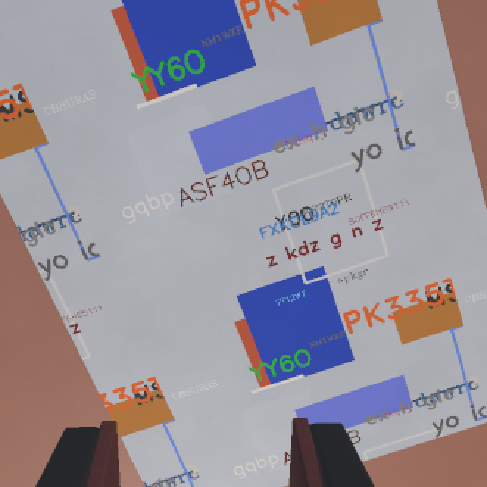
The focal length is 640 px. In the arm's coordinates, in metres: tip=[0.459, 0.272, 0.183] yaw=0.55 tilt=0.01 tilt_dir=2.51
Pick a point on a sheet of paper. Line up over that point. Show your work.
Sheet of paper: pixel (239, 168)
Where the gripper would land: (206, 140)
Offset right in the image ≈ 0.015 m
Offset up in the image ≈ -0.012 m
Image right, in the arm's axes = (cos(yaw), sin(yaw)) = (cos(0.55), sin(0.55)) = (0.853, 0.523)
Image up, in the arm's axes = (-sin(yaw), cos(yaw)) = (-0.523, 0.853)
Move = offset right × image right + offset up × image up = 0.015 × (0.853, 0.523) + (-0.012) × (-0.523, 0.853) = (0.019, -0.002) m
Target = tip + move = (0.459, 0.272) + (0.019, -0.002) = (0.478, 0.270) m
Length of the move = √(0.019² + (-0.002)²) = 0.019 m
Already lined up (within 0.02 m)? 0.019 < 0.02, so yes
